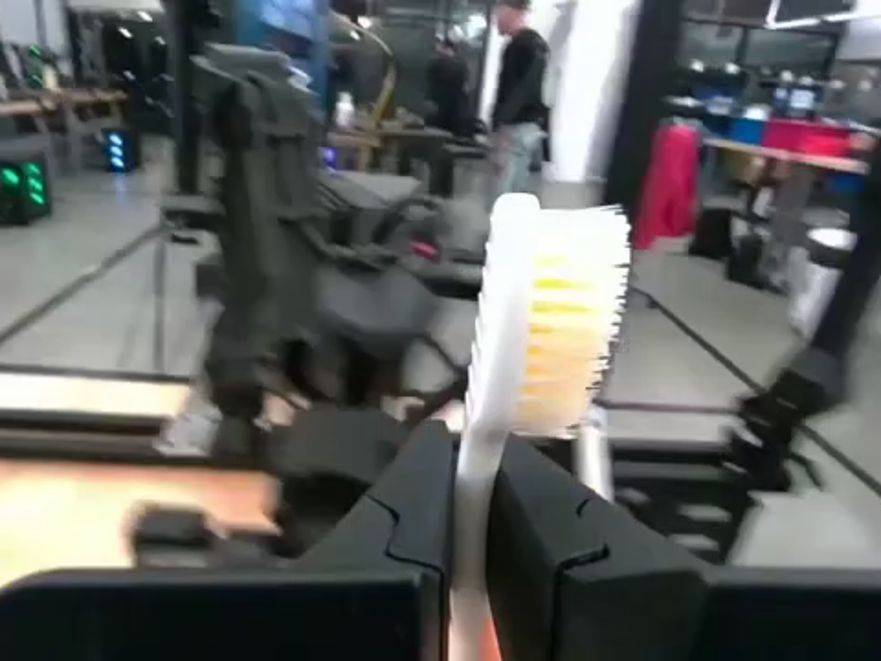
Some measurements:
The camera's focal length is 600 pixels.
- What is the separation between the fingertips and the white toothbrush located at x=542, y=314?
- 3.7 centimeters
